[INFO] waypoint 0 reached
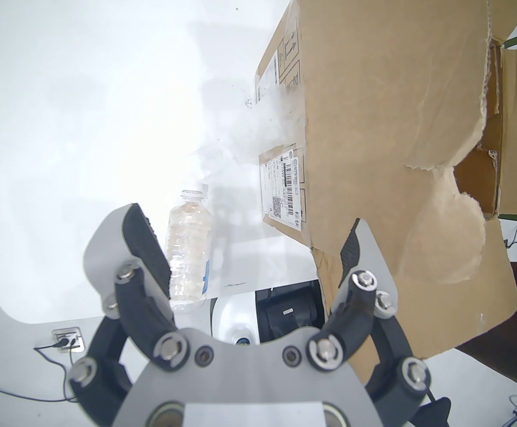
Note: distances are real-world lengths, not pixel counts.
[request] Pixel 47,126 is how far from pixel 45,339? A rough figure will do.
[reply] 44 inches
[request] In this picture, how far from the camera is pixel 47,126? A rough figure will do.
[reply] 10 inches
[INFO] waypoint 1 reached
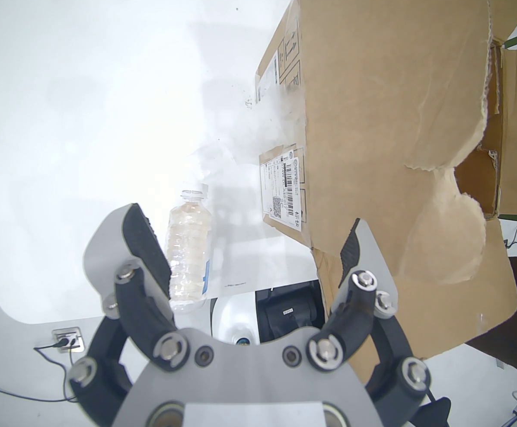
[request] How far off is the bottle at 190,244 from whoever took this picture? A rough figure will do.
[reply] 11 inches
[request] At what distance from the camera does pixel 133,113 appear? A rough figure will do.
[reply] 11 inches
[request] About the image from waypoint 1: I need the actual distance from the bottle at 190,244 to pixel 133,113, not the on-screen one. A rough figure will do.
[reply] 8 inches
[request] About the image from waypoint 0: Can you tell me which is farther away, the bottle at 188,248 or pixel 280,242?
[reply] pixel 280,242
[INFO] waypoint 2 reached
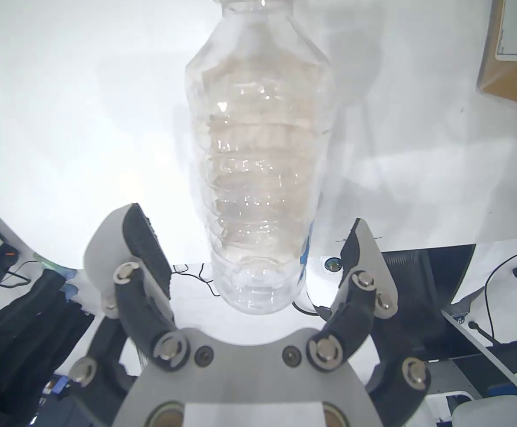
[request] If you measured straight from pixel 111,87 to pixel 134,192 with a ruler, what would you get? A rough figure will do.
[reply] 3 inches
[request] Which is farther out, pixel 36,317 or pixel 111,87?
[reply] pixel 36,317
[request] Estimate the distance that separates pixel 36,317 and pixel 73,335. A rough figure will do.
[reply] 16 inches
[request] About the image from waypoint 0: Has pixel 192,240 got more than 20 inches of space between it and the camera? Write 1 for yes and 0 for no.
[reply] 0
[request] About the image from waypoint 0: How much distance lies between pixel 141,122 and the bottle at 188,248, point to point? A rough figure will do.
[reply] 7 inches
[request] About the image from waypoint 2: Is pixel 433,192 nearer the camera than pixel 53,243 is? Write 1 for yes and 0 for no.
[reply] 1
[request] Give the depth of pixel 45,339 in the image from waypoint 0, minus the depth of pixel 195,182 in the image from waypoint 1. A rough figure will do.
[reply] 20 inches
